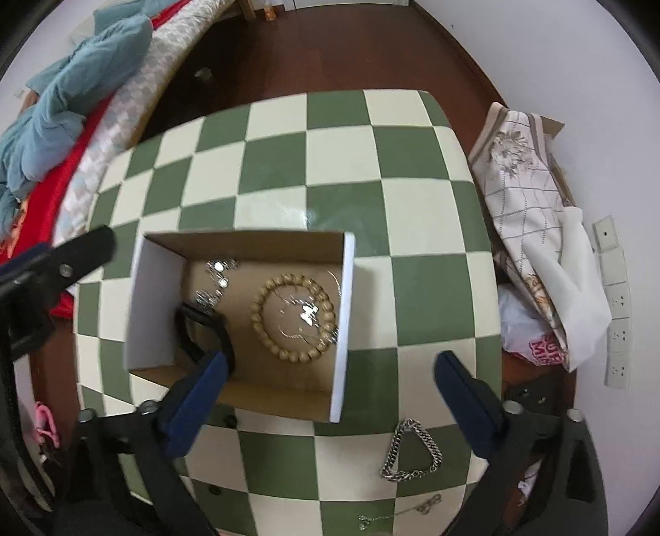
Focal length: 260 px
The real-world distance between the spot at (166, 279) and the spot at (432, 169) is approximately 29.5 centimeters.
The camera is separated from the spot at (528, 147) by 44.7 centimeters.
The spot at (306, 143) and the spot at (149, 109) sit about 55.4 centimeters from each other.
From the lens, the spot at (432, 169) is about 24.7 centimeters away.
